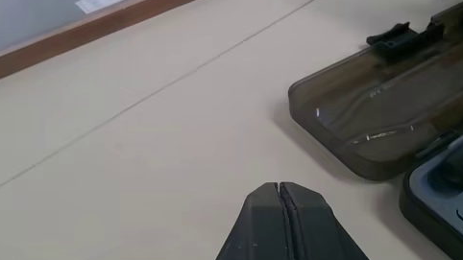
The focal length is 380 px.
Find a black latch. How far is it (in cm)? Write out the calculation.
Location: (400, 41)
Edges: (377, 51), (440, 23)
Apparent size = √((440 − 377)² + (51 − 23)²) = 69 px
Real size ≈ 4.8 cm
Distance from the camera = focal length × real size / apparent size = 380 × 4.8 / 69 = 26.4 cm
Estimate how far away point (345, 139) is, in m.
0.200
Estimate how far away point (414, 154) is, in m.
0.187
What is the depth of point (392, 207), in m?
0.177
